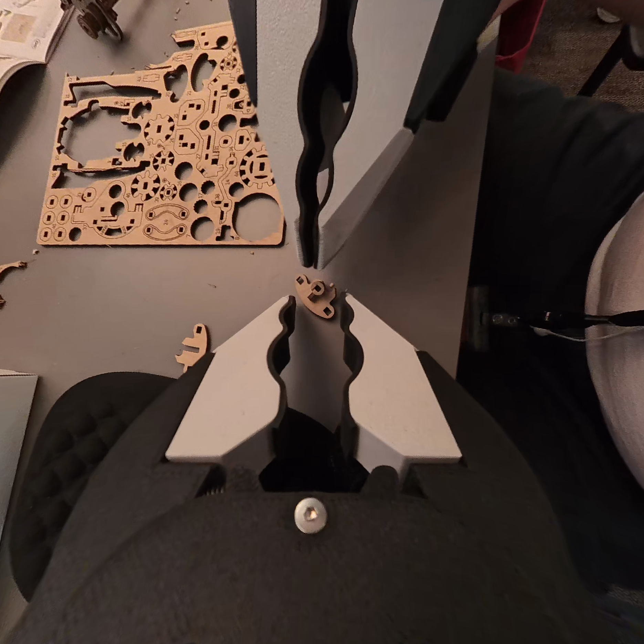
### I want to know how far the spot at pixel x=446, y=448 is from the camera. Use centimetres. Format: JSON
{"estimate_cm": 6.5}

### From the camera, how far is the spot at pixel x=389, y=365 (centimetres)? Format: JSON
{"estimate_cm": 8.9}

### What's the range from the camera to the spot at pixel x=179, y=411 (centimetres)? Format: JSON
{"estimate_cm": 7.4}

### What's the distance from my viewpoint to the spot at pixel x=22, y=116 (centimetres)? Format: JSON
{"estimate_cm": 21.7}

